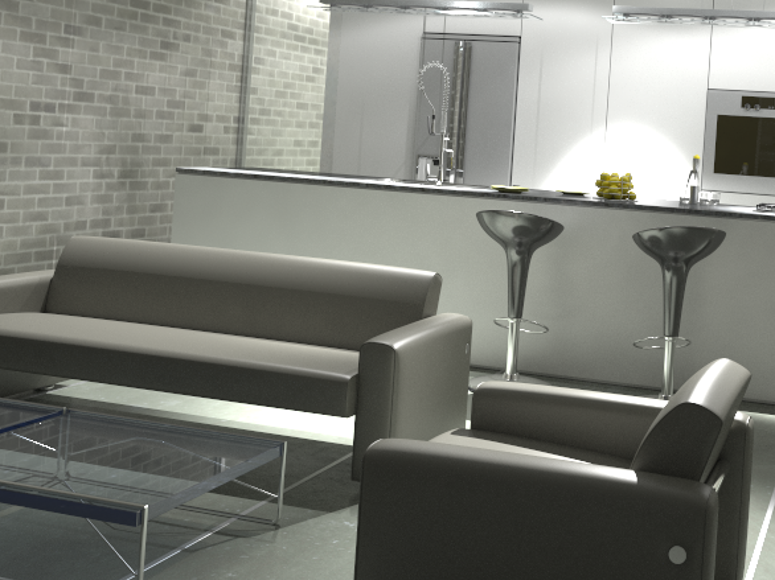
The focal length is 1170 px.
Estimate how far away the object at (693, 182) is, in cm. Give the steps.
Endpoints: (694, 155), (693, 205)
Physical size ≈ 29.0 cm
Size in the image = √((694 - 693)² + (205 - 155)²) = 50 px
Depth = focal length · physical size / size in the image = 1170 · 29.0 / 50 = 678.6 cm
